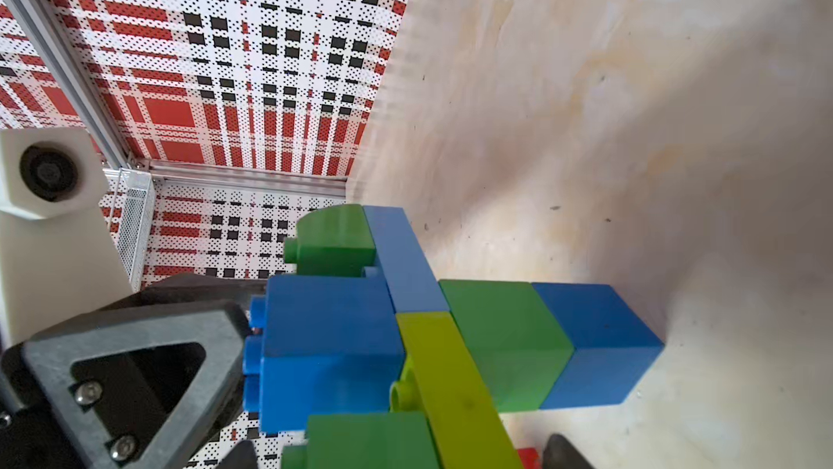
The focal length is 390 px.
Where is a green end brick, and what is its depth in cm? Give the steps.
Pixel: (331, 248)
Endpoints: (285, 240), (373, 240)
Span in the image = 373 - 285 = 88 px
Physical span ~ 3.3 cm
Depth = focal length * physical span / span in the image = 390 * 3.3 / 88 = 14.6 cm
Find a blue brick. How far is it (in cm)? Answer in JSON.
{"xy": [617, 347], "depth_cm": 13.1}
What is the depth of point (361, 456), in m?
0.083
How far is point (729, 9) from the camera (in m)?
0.121
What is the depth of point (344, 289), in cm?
12.4
